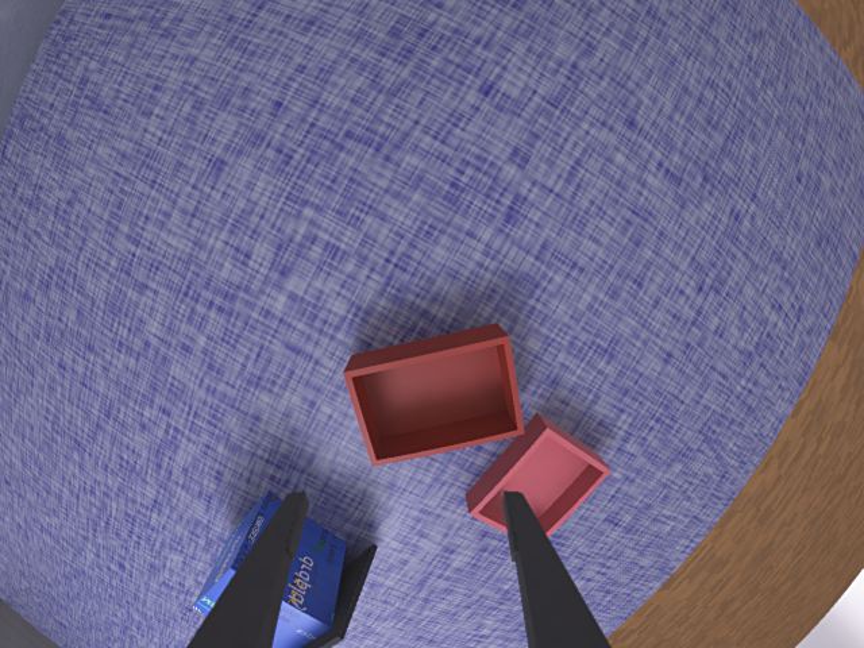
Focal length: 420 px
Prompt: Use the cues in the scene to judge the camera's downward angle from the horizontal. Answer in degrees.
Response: 77°

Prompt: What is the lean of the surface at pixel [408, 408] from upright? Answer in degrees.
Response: 90°

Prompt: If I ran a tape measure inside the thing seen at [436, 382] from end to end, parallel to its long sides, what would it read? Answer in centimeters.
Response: 10.9 centimeters

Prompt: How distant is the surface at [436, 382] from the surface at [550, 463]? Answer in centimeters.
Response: 13.2 centimeters

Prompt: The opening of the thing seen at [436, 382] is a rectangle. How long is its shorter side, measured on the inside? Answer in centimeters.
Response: 6.9 centimeters

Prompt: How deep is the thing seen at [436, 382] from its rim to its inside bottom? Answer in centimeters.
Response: 3.8 centimeters

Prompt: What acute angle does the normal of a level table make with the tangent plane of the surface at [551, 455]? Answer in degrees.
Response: 90°

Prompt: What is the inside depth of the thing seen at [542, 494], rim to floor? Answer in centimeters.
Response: 2.5 centimeters

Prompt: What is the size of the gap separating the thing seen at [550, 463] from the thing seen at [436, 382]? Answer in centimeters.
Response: 1.9 centimeters

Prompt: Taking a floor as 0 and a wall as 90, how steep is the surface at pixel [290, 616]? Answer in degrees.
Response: 0°

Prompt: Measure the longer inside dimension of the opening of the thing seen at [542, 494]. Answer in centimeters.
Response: 9.2 centimeters

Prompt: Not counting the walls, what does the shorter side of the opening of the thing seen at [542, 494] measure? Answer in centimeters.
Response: 7.3 centimeters

